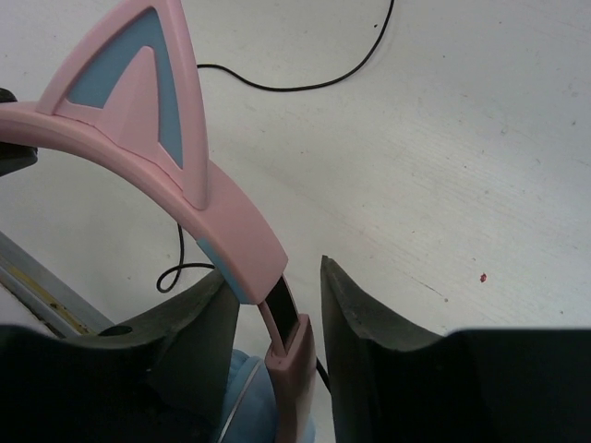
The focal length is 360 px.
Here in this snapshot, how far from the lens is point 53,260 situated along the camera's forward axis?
0.310 meters

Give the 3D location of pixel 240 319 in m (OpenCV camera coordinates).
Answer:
(-0.042, 0.070, 0.273)

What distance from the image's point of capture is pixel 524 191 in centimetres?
25.5

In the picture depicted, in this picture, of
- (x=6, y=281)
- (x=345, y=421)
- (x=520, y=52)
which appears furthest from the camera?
(x=6, y=281)

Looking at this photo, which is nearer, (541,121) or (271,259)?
(271,259)

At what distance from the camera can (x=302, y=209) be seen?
0.280m

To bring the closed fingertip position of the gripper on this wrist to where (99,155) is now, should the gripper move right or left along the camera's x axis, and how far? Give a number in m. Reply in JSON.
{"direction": "left", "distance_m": 0.045}

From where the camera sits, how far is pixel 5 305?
30.9 centimetres

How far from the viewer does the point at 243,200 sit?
0.112 m

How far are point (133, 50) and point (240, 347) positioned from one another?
226 millimetres

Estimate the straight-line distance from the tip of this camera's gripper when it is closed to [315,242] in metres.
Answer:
0.126

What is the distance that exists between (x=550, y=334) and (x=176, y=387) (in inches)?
2.29

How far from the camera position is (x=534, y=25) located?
276mm

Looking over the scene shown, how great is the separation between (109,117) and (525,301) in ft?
0.867

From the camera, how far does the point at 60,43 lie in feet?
1.161

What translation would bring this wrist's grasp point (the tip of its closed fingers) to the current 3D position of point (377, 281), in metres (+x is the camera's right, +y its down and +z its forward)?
(0.065, 0.023, 0.111)

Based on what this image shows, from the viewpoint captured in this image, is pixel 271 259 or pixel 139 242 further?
pixel 139 242

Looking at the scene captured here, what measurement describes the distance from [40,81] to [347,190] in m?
0.320

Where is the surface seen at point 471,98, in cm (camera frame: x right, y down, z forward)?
(13.4, -9.8, 27.4)

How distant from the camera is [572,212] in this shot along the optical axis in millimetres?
247

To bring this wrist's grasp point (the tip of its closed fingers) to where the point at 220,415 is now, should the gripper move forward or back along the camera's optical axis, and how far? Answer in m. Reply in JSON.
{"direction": "back", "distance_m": 0.044}

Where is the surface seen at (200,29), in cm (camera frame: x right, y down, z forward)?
(-8.7, -18.1, 32.8)

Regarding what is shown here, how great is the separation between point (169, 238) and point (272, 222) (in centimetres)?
8.7

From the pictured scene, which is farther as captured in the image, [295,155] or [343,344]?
[295,155]

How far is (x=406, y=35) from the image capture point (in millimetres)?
293

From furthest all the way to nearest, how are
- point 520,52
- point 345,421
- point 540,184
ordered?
point 520,52 > point 540,184 > point 345,421

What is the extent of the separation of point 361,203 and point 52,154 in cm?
28.5
